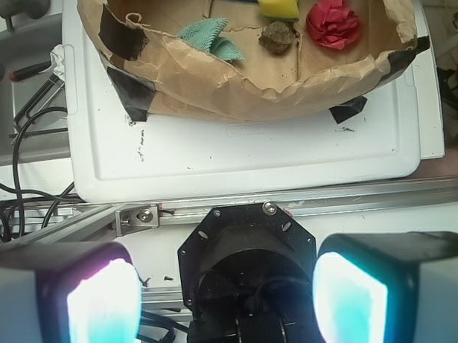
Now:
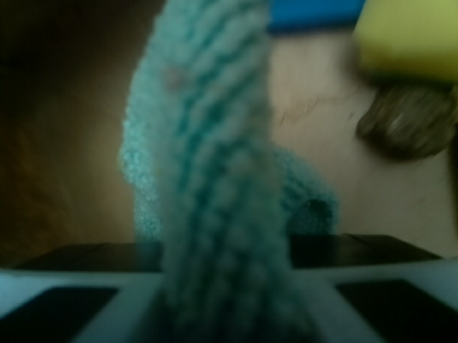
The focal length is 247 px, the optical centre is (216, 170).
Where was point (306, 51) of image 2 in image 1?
[248, 7]
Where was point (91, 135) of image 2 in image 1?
[153, 14]
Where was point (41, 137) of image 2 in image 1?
[129, 8]
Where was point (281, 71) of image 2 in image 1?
[236, 11]
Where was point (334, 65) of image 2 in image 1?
[257, 14]
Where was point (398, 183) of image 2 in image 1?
[271, 65]
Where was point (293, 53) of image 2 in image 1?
[243, 6]
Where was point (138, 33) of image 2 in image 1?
out of view
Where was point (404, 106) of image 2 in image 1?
[271, 24]
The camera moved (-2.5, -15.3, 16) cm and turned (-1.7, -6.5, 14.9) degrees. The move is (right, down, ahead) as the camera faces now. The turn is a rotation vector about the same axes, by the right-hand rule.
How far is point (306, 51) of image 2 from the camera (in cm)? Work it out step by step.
Match in image 1: (248, 7)
Lens distortion: too large to triangulate
Depth ≈ 11.2 cm
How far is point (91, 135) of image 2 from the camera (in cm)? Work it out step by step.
Match in image 1: (153, 14)
Lens distortion: too large to triangulate
Depth ≈ 12.4 cm
